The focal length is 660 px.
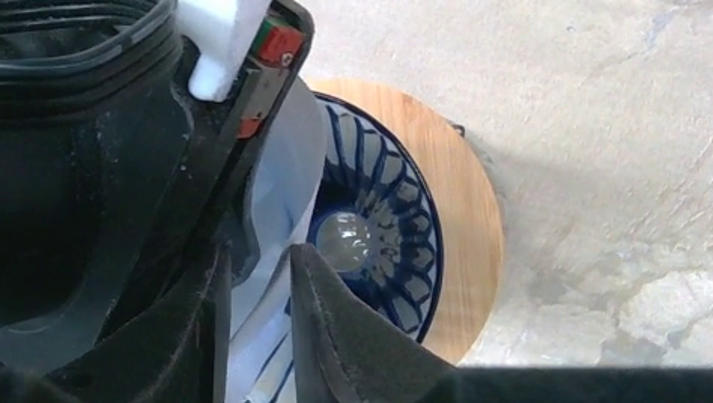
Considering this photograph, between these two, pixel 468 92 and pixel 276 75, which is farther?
pixel 468 92

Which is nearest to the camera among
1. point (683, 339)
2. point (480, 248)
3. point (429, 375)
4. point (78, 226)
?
point (429, 375)

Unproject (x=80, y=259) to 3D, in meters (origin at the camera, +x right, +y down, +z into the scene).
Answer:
(-0.046, 0.010, 0.103)

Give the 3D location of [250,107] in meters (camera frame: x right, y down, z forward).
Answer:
(-0.017, -0.015, 0.100)

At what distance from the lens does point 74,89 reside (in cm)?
7.8

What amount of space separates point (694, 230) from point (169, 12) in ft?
0.916

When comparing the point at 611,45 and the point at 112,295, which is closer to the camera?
the point at 112,295

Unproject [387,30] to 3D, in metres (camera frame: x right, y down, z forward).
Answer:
(0.015, -0.088, 0.342)

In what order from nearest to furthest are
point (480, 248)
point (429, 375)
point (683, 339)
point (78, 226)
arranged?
point (429, 375) → point (78, 226) → point (480, 248) → point (683, 339)

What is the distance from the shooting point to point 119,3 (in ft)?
0.304

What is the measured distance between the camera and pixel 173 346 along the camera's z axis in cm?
8.5

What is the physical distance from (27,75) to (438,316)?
6.87 inches

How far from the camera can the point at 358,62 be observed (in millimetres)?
346

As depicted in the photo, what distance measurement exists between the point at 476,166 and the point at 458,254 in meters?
0.030

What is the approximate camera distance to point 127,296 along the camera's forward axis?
10.5cm

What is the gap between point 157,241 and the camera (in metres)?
0.101

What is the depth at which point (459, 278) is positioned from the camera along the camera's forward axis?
0.225 metres

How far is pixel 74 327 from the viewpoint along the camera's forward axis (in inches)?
4.29

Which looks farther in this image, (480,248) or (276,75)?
(480,248)

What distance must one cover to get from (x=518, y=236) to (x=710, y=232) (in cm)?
7.8

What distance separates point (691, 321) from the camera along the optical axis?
1.001ft

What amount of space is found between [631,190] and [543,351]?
8.4 cm

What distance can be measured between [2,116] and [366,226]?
173mm
